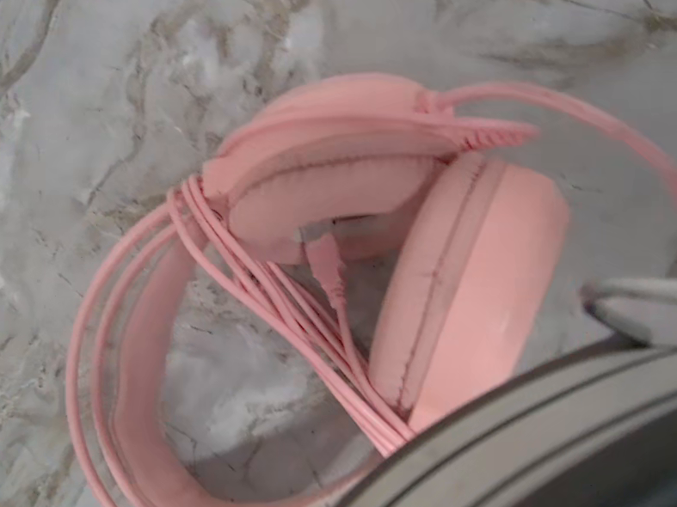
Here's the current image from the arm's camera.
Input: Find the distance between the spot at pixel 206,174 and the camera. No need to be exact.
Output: about 255 mm
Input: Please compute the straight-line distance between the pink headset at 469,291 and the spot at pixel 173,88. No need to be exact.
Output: about 239 mm
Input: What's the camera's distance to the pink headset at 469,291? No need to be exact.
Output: about 198 mm
